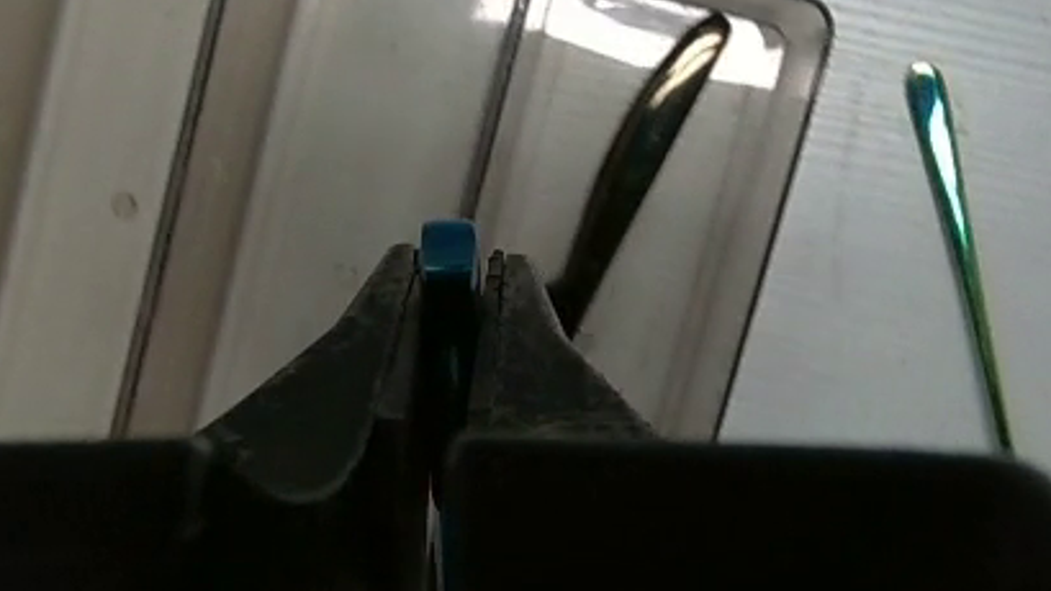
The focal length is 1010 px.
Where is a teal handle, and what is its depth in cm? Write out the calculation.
Location: (923, 86)
Endpoints: (919, 62), (1011, 433)
Apparent size = √((1011 - 919)² + (433 - 62)²) = 382 px
Physical size ≈ 11.7 cm
Depth = focal length · physical size / apparent size = 1010 · 11.7 / 382 = 30.9 cm
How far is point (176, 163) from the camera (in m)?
0.332
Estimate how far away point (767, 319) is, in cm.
31.4
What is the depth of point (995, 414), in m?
0.306
